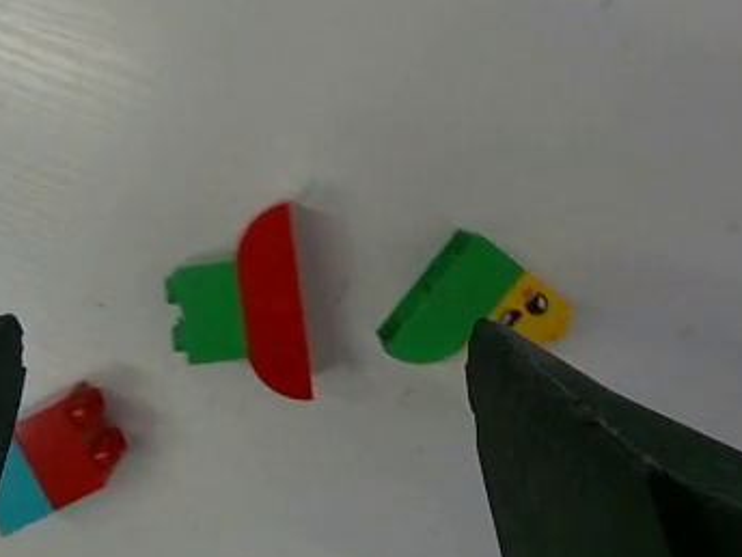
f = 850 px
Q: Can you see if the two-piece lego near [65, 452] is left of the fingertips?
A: Yes.
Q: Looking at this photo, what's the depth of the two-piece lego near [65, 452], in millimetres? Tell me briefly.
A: 272 millimetres from the camera.
